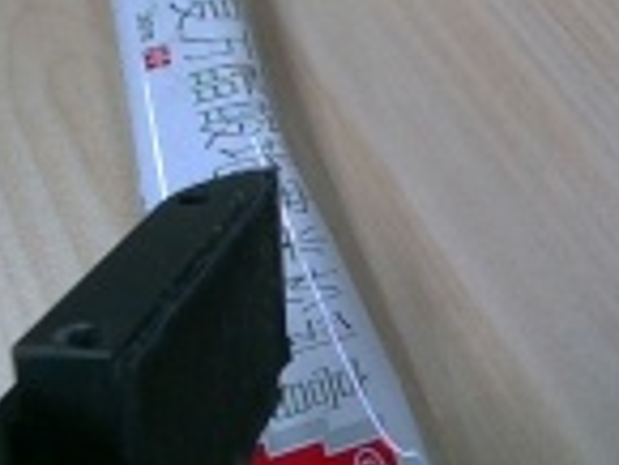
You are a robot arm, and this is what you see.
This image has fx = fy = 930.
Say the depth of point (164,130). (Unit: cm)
13.8 centimetres
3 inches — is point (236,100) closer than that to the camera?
no
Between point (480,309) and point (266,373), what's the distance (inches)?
2.1 inches
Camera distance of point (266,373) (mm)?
91 millimetres
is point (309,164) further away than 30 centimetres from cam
no
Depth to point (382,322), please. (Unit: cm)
13.8 centimetres
